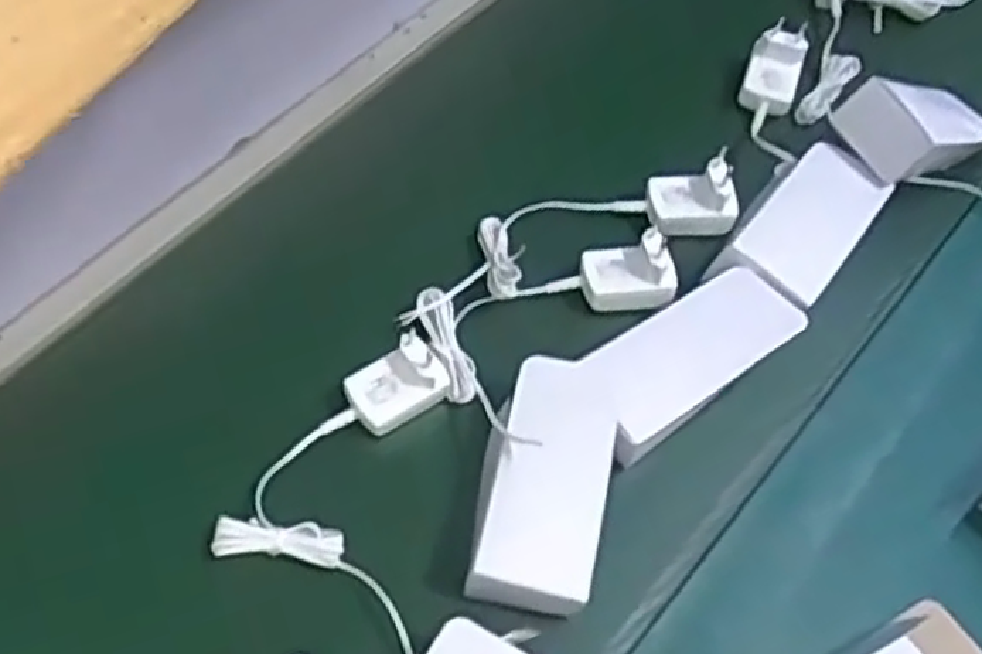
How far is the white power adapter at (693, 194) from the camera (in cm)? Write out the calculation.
Edge pixels: (645, 199), (738, 198)
True size ≈ 6.5 cm
Apparent size = √((738 - 645)² + (199 - 198)²) = 93 px
Focal length ≈ 1030 px
Distance = focal length · true size / apparent size = 1030 · 6.5 / 93 = 72.0 cm
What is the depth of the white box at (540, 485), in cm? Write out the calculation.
Edge pixels: (566, 359), (524, 608)
True size ≈ 14.9 cm
Apparent size = √((566 - 524)² + (608 - 359)²) = 253 px
Distance = focal length · true size / apparent size = 1030 · 14.9 / 253 = 60.7 cm
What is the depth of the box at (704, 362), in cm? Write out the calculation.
Edge pixels: (615, 455), (801, 309)
True size ≈ 15.0 cm
Apparent size = √((801 - 615)² + (455 - 309)²) = 236 px
Distance = focal length · true size / apparent size = 1030 · 15.0 / 236 = 65.5 cm
